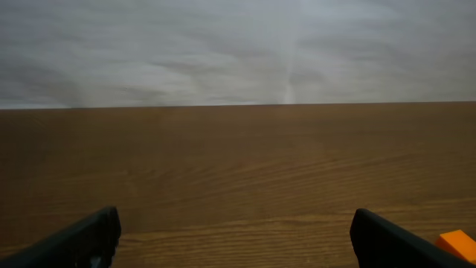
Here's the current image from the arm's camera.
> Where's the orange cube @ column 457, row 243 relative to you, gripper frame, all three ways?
19.8 centimetres right; 11.1 centimetres down; 9.2 centimetres forward
